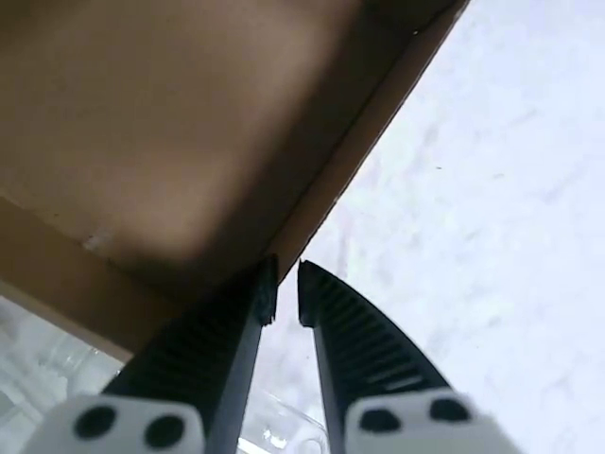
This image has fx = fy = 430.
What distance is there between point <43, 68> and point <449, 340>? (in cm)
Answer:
20.0 centimetres
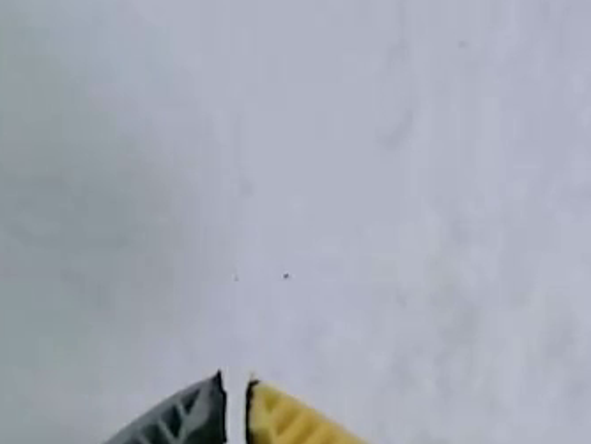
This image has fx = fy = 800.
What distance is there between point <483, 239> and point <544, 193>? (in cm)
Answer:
1.6 centimetres
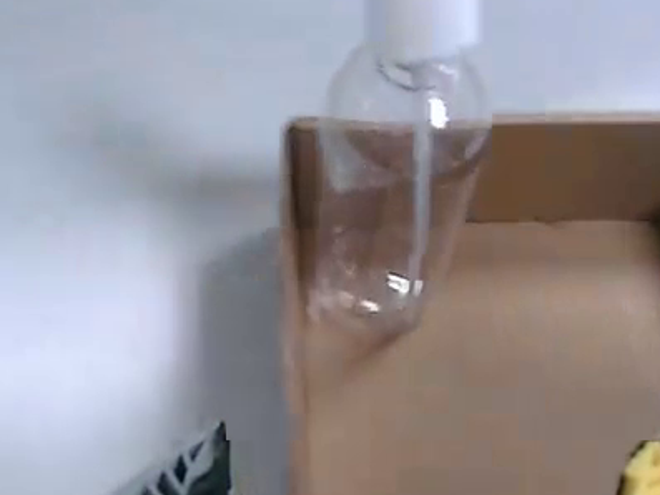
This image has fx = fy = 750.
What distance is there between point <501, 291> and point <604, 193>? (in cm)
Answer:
4.9 centimetres
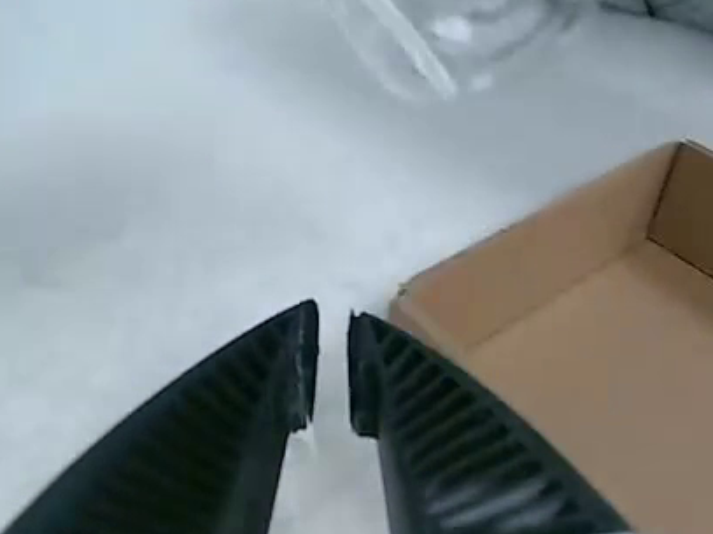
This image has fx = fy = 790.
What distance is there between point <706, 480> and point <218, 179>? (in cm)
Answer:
24.7 centimetres
